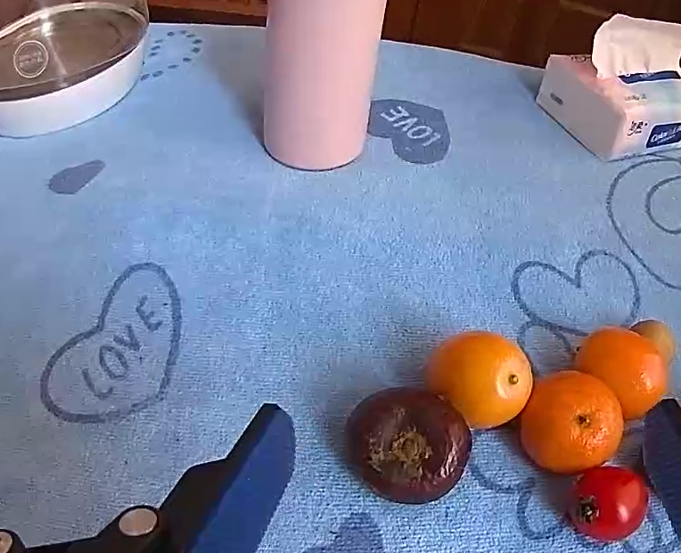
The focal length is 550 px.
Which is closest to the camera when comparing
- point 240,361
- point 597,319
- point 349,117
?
point 240,361

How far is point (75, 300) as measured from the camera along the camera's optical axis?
23.1 centimetres

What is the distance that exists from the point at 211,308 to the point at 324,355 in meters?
0.06

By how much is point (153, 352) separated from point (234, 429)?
5.0 cm

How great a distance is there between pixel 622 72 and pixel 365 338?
0.29m

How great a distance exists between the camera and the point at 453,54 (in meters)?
0.45

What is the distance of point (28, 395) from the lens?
197 mm

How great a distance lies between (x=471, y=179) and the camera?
1.047 feet

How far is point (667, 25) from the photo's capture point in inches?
12.74

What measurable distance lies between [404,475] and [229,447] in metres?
0.07

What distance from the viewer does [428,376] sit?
19.7 cm

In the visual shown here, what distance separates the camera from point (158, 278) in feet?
0.81

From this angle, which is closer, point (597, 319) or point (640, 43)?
point (597, 319)

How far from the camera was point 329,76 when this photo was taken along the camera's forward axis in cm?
27.7

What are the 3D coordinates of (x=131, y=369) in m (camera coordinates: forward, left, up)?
(0.213, 0.088, -0.037)

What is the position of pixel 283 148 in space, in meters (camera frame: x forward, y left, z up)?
(0.313, 0.035, 0.074)

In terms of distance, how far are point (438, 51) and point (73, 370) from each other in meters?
0.39

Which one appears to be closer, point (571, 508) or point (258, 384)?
point (571, 508)

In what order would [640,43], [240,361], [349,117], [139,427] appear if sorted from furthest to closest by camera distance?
[640,43] > [349,117] > [240,361] > [139,427]

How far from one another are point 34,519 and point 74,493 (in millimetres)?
20

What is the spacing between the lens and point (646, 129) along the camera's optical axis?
1.129 ft

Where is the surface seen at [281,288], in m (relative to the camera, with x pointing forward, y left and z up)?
(0.250, 0.027, -0.006)

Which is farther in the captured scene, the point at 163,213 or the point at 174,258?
the point at 163,213
